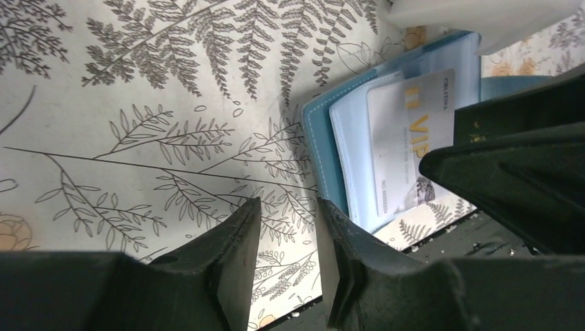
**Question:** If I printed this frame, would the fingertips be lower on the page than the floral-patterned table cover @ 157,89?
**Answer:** yes

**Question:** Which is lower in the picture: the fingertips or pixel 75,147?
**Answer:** the fingertips

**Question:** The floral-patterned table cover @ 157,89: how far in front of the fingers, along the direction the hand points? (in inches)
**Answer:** 0.7 in

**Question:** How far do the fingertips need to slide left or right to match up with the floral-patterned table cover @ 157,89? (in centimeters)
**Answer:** left by 5.1 cm

